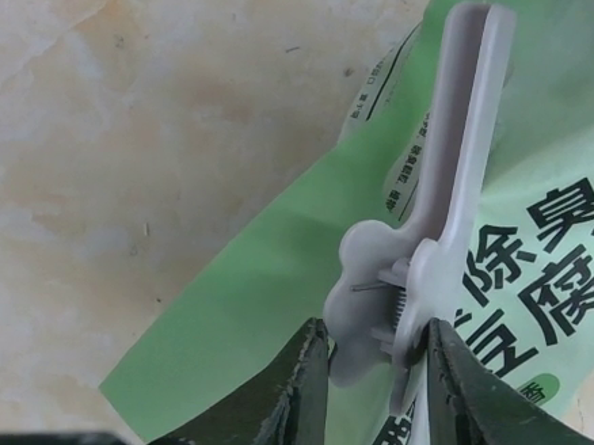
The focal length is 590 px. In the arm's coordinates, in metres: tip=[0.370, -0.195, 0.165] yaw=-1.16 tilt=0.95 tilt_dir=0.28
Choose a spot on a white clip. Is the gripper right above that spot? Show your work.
White clip: pixel (395, 293)
Where the gripper would land: (378, 336)
Offset right in the image ≈ 0.005 m
Offset up in the image ≈ 0.011 m
Image right, in the arm's axes = (cos(yaw), sin(yaw)) = (cos(-1.16), sin(-1.16)) = (0.399, -0.917)
Image up, in the arm's axes = (-sin(yaw), cos(yaw)) = (0.917, 0.399)
Move = offset right × image right + offset up × image up = 0.005 × (0.399, -0.917) + 0.011 × (0.917, 0.399) = (0.012, 0.000) m
Goal = tip + move = (0.370, -0.195) + (0.012, 0.000) = (0.382, -0.195) m
Distance to move = √(0.012² + 0.000²) = 0.012 m
Lined up (within 0.02 m)? 0.012 < 0.02, so yes
